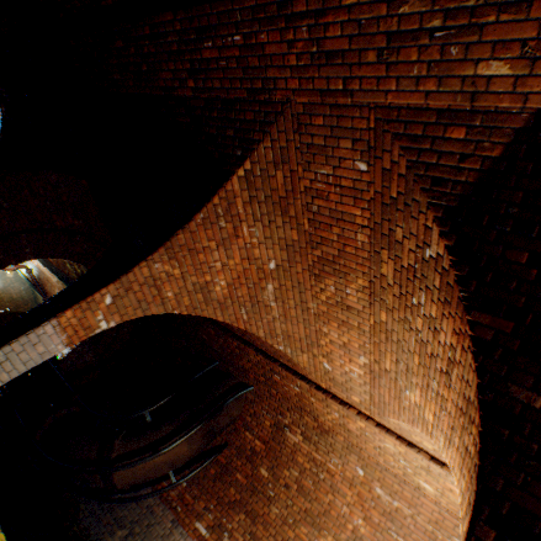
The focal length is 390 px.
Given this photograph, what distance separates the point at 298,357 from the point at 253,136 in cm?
329

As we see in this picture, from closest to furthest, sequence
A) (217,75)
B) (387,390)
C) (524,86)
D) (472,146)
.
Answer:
(524,86) → (472,146) → (217,75) → (387,390)

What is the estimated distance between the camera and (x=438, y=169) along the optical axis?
9.81 feet

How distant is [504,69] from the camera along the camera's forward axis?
7.94 feet

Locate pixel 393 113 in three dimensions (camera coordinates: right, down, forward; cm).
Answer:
(96, -121, 314)

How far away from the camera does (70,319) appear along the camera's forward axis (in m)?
4.78

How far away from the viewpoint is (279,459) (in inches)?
287

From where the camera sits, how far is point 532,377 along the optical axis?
2.43 metres

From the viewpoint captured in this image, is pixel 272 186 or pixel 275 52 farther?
pixel 272 186

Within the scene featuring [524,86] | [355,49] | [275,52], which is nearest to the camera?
[524,86]

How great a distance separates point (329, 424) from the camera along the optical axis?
629 cm

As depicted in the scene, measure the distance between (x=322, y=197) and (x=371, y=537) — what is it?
212 inches

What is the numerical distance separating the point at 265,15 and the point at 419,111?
1567mm

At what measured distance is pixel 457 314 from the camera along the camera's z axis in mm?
2915

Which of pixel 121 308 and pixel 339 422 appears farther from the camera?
pixel 339 422

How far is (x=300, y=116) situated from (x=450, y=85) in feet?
4.92

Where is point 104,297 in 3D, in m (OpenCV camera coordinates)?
(-2.10, 0.35, 4.97)

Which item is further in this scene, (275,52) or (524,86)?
(275,52)

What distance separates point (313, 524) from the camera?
6526 millimetres

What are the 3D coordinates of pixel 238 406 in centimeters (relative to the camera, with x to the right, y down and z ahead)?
(-66, 281, 800)

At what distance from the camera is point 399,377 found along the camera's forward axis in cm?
442

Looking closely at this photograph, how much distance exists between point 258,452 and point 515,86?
7.20 m

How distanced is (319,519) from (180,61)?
7.11 meters
